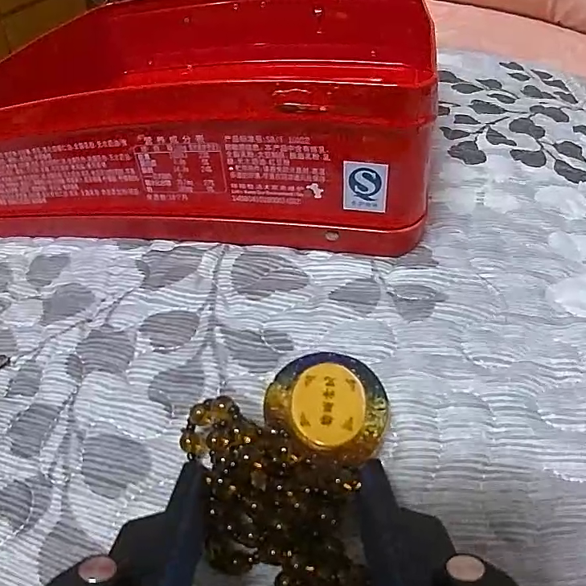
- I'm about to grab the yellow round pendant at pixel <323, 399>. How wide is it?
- 0.032 m.
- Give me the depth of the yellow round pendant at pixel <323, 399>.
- 0.129 m.
